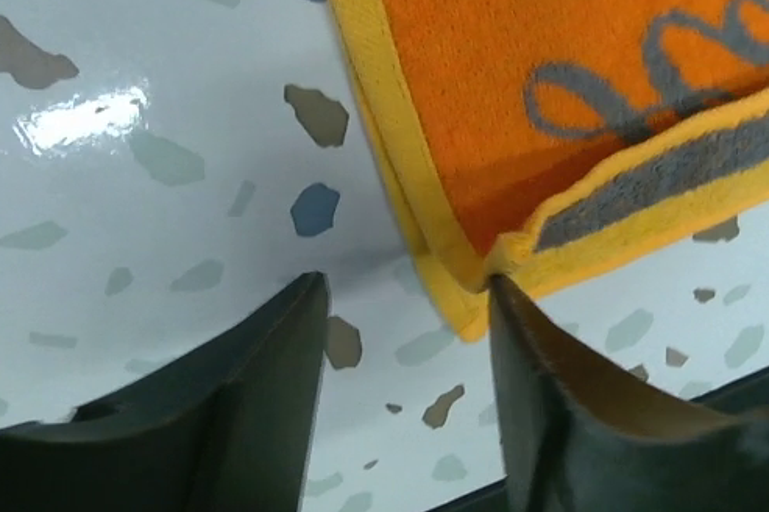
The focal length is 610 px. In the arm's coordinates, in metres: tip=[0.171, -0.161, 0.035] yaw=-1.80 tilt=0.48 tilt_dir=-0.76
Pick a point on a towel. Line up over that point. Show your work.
Towel: pixel (627, 22)
Where the gripper would land: (387, 239)
Error right in the picture ≈ 0.062 m
Error up in the picture ≈ 0.057 m
Picture right, in the arm's axes = (cos(yaw), sin(yaw)) = (cos(-1.80), sin(-1.80)) = (-0.227, -0.974)
Picture up, in the arm's axes = (-sin(yaw), cos(yaw)) = (0.974, -0.227)
Move = error right × picture right + error up × picture up = 0.062 × (-0.227, -0.974) + 0.057 × (0.974, -0.227) = (0.041, -0.073) m
Goal = tip + move = (0.171, -0.161) + (0.041, -0.073) = (0.212, -0.234) m
Length of the move = √(0.041² + (-0.073)²) = 0.084 m
Lined up already (within 0.02 m)? 0.084 ≥ 0.02, so no
